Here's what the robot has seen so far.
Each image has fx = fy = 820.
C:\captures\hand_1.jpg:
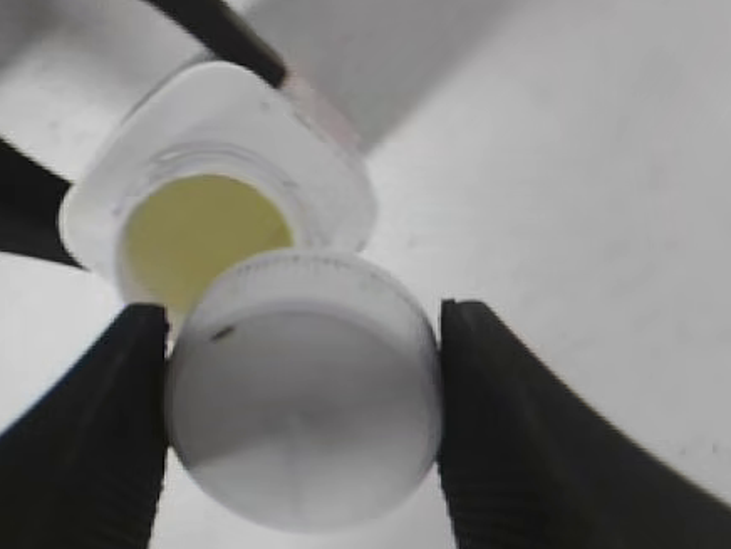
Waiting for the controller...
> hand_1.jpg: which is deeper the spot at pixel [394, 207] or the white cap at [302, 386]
The spot at pixel [394, 207].
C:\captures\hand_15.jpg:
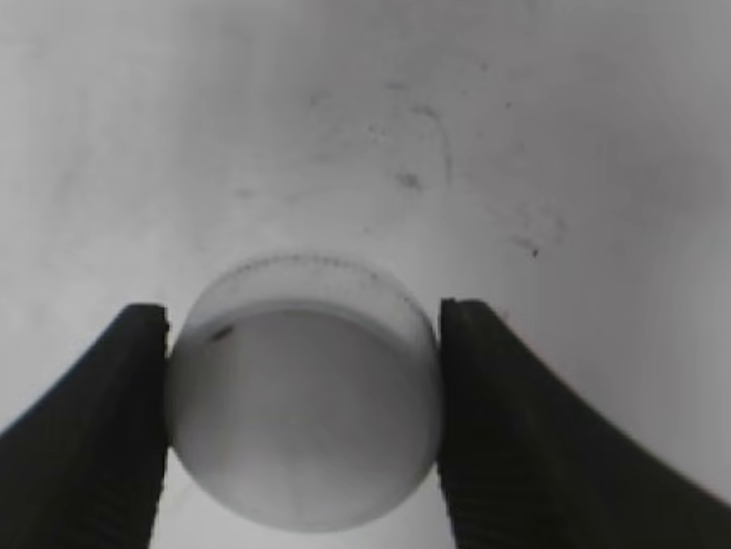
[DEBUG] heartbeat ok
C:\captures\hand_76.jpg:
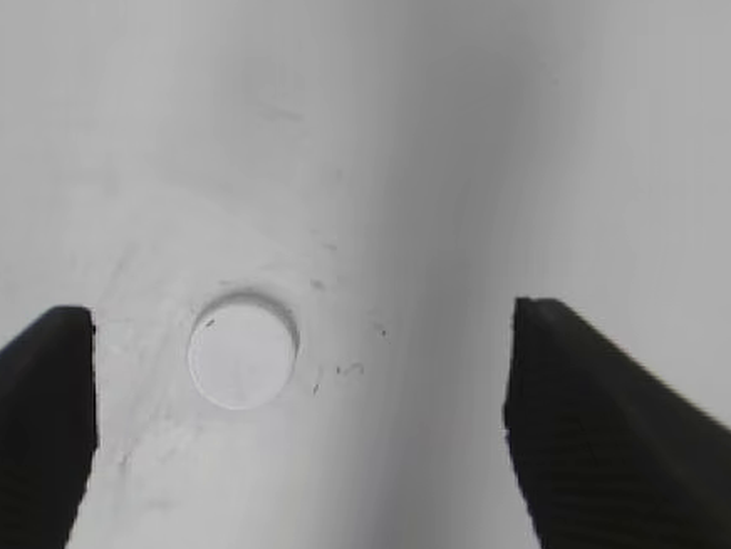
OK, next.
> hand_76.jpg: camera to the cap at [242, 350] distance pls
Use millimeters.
Approximately 305 millimeters.
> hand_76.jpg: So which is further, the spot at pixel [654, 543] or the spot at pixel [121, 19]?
the spot at pixel [121, 19]
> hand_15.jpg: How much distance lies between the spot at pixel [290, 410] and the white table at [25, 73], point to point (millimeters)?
roughly 99 millimeters
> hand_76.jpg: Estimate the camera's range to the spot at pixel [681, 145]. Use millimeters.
Somewhere near 305 millimeters.
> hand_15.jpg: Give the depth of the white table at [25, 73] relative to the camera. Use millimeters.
164 millimeters, roughly.
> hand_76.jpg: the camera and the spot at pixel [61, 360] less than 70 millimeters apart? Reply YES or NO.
NO
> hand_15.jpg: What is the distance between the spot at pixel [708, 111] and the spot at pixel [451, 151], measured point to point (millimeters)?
Just about 52 millimeters.
